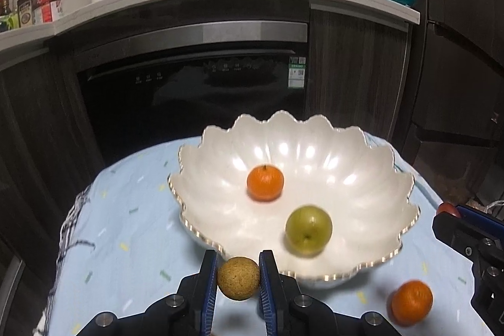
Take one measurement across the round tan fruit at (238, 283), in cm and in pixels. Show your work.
Physical size: about 2.2 cm
Edge pixels: (238, 256), (238, 301)
Apparent size = 301 - 256 = 45 px
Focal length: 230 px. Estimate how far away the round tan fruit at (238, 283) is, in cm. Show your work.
Depth = focal length * physical size / apparent size = 230 * 2.2 / 45 = 11.2 cm
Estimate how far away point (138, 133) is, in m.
0.58
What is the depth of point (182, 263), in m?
0.23
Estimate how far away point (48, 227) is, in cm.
39.6
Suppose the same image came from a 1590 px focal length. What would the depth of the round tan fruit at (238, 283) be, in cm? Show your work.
Depth = focal length * physical size / apparent size = 1590 * 2.2 / 45 = 77.7 cm
